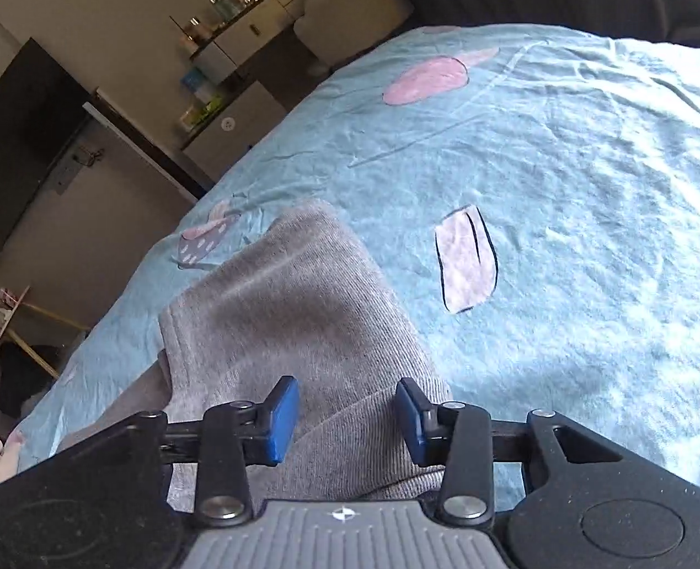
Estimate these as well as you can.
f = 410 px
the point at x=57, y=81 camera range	136 cm
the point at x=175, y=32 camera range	147 cm
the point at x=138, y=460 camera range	7 cm
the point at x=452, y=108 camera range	35 cm
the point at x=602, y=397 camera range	13 cm
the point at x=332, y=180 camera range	41 cm
